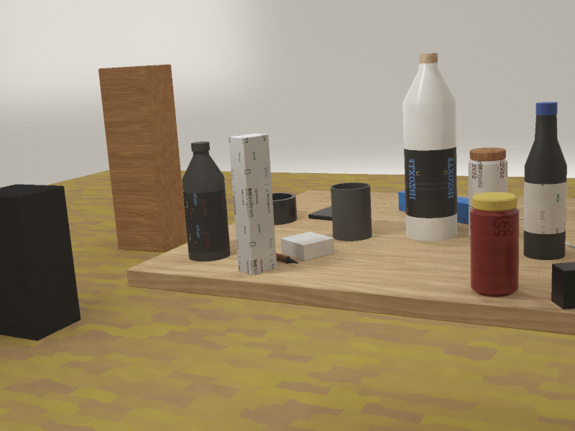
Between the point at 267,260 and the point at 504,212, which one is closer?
the point at 504,212

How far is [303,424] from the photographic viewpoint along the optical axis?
203.3 cm

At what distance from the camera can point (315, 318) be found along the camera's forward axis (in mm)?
2849

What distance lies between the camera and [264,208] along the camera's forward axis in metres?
1.094

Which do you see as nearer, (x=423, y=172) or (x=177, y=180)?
(x=423, y=172)

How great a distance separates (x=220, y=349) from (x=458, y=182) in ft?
11.172

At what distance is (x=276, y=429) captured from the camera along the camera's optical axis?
2.014 metres

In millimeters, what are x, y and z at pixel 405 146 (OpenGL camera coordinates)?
(200, 117, -1229)

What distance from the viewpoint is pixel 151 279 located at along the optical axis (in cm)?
115.3

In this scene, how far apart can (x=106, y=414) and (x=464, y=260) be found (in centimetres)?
143.1

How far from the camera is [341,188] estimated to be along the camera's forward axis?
1.305 m

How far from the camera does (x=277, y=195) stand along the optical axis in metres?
1.490

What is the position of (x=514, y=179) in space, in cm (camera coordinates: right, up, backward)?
(174.0, 27.8, -554.9)

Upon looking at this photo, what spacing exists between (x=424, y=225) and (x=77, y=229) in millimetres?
3837

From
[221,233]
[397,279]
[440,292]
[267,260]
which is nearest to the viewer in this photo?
[440,292]

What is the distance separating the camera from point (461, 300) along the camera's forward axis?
0.931 metres

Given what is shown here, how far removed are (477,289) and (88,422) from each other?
5.000ft

